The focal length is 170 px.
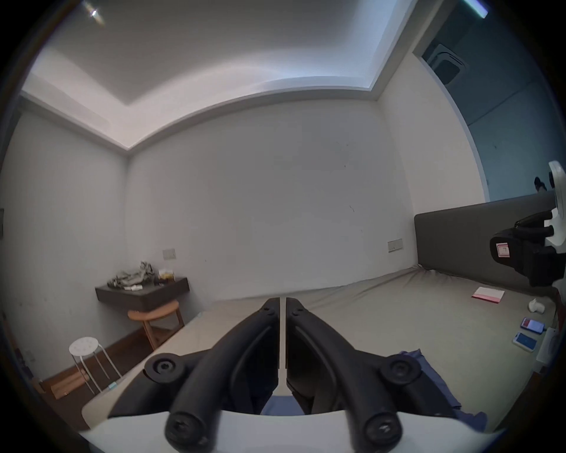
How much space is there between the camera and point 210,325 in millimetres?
921

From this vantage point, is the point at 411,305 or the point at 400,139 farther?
the point at 400,139

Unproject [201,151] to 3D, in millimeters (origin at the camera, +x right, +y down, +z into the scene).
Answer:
(-825, -771, 1457)

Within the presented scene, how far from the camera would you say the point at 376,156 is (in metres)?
1.379

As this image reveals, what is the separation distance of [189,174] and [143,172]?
0.770 metres

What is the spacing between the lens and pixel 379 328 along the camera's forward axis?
62.6 centimetres

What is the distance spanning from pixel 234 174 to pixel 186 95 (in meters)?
1.226

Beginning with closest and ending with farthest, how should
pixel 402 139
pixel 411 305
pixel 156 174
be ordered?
pixel 411 305, pixel 402 139, pixel 156 174

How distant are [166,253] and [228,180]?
3.251 feet

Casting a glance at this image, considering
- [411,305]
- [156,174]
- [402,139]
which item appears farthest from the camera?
[156,174]

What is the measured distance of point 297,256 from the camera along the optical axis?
1376 millimetres

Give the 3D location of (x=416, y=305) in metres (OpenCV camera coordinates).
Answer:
(0.766, 0.448, 0.694)

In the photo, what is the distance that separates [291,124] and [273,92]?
402mm

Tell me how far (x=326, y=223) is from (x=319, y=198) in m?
0.216

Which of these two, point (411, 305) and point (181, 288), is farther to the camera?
point (181, 288)

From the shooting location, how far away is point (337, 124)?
4.626 feet

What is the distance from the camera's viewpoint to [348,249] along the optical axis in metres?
1.359

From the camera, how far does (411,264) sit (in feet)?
4.314

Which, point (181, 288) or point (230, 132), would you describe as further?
point (230, 132)

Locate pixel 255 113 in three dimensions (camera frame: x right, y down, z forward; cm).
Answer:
(-28.5, -115.8, 144.7)

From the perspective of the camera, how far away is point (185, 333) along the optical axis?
0.791 m

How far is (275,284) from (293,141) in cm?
128.5

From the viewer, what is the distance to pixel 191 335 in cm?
78.0
